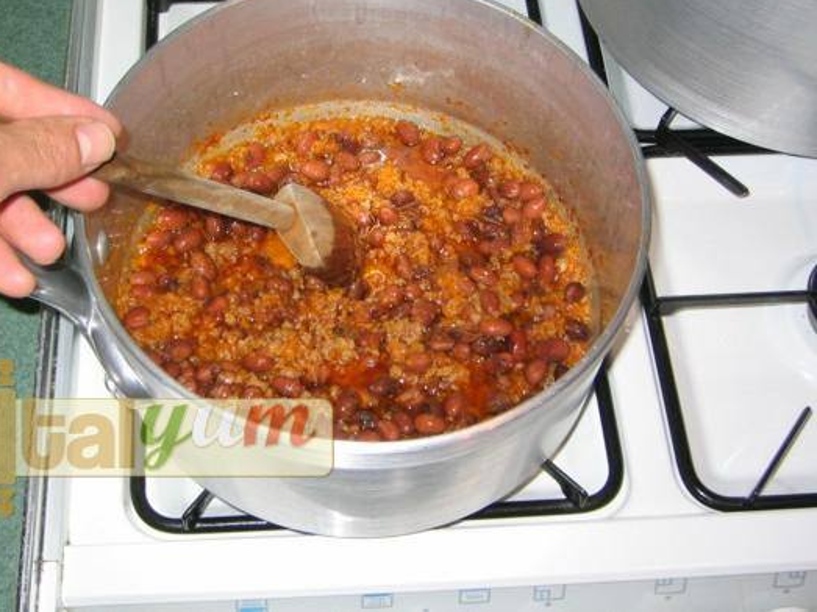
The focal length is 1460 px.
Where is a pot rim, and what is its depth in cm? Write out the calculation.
Pixel: (420, 442)
Endpoints: (78, 217), (641, 273)
Apparent size = √((641 - 78)² + (273 - 217)²) = 566 px
Physical size ≈ 20.3 cm
Depth = focal length · physical size / apparent size = 1460 · 20.3 / 566 = 52.4 cm
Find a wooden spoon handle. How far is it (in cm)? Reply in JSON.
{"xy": [117, 166], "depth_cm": 59.1}
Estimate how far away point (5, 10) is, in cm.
86.7
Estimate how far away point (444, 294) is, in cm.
69.8
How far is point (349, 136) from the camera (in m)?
0.759
